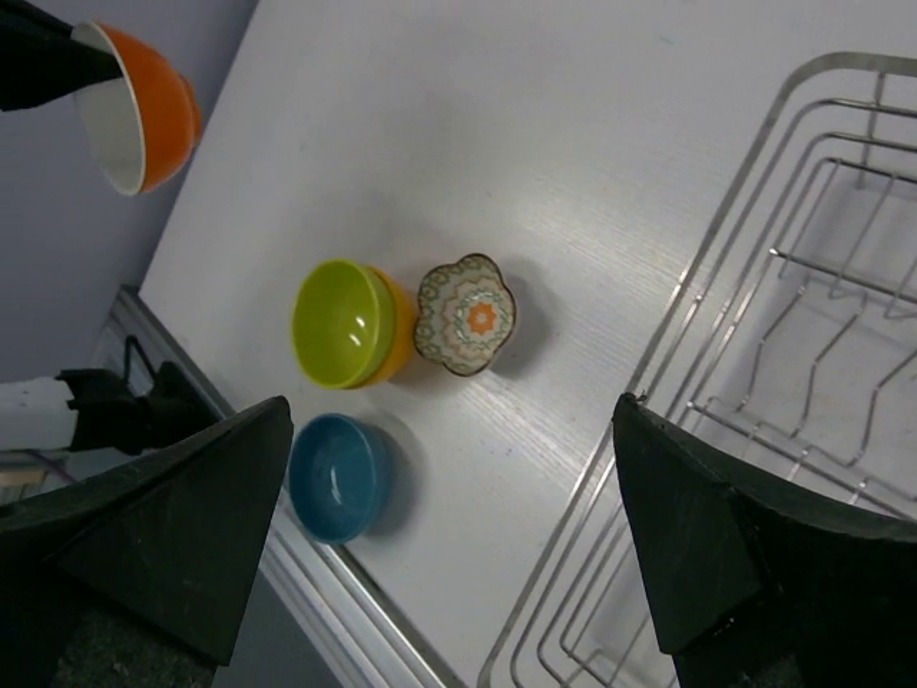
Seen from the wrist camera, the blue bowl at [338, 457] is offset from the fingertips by 12.5cm to the left.
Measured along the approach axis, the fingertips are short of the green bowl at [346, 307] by 27.5cm.
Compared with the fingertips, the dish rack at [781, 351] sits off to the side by 20.3cm to the right.
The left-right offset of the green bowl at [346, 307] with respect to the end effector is 11.1cm to the left.
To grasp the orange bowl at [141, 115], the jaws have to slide left.
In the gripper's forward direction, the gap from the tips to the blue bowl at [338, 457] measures 18.4cm.
